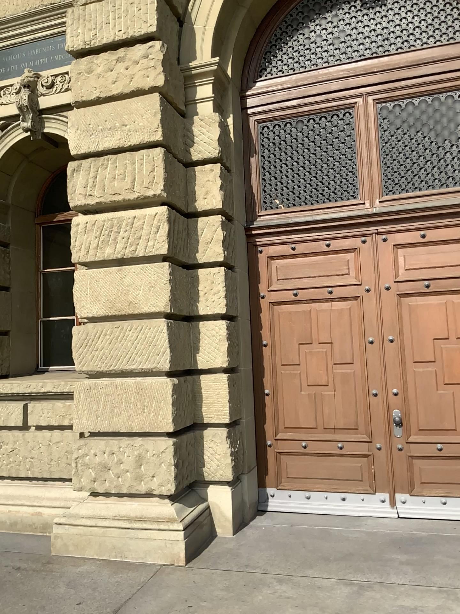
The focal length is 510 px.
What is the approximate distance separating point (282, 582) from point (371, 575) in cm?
67

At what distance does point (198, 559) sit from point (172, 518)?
1.52 ft

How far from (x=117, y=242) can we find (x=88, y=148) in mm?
917

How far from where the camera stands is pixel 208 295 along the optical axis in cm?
479

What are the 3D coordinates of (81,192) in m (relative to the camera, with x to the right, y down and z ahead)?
(-1.33, -0.98, 4.61)

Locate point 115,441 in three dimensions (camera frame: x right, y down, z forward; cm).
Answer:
(-99, 122, 444)

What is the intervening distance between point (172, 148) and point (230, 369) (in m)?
2.16

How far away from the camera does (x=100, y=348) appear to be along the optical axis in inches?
177

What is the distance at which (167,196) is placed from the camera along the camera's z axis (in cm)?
476

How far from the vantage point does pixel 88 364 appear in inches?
176

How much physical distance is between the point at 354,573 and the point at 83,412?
2543 millimetres

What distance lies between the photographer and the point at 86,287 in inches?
180

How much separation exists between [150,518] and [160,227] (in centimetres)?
247

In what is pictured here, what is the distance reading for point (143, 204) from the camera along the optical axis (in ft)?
15.1

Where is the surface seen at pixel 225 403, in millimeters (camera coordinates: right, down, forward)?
(-36, 973, 4848)

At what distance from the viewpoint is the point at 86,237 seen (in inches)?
180

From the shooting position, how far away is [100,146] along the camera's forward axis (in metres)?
4.67

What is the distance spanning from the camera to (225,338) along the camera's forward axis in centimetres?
486
